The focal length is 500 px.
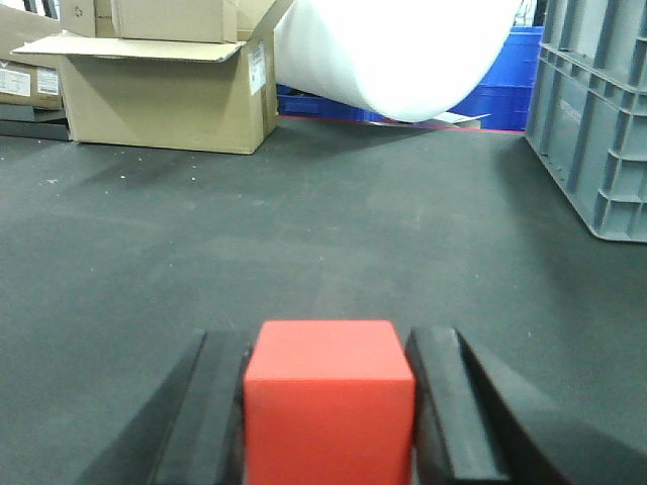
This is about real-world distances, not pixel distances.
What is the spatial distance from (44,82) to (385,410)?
5.228 ft

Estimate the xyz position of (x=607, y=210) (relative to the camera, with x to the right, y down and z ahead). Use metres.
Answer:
(0.423, -0.022, 0.759)

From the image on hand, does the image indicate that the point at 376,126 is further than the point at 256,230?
Yes

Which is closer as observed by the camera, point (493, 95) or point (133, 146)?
point (133, 146)

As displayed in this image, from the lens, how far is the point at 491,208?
89.3 centimetres

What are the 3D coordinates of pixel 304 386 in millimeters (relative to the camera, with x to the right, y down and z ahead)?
(-3, 29, 89)

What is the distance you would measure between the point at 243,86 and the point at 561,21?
0.676 meters

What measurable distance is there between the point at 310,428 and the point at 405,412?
0.057ft

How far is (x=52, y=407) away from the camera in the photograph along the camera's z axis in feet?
1.582

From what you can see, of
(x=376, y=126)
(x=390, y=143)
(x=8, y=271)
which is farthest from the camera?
(x=376, y=126)

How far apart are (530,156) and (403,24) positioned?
405mm

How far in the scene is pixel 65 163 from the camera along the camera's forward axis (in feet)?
3.641

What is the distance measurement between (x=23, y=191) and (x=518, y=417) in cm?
108.7

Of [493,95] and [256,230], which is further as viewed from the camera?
[493,95]

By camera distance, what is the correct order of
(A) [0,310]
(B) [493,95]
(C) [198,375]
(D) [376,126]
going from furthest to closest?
(B) [493,95] > (D) [376,126] > (A) [0,310] > (C) [198,375]

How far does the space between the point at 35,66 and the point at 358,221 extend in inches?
42.58

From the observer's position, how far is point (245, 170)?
1.073 metres

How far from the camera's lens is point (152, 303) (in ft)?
2.091

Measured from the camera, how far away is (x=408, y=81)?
45.95 inches

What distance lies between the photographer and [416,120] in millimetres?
1267

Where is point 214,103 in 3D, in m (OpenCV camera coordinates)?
(-0.244, -0.272, 1.121)

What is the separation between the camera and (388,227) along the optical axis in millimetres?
827

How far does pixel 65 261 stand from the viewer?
73.3 cm
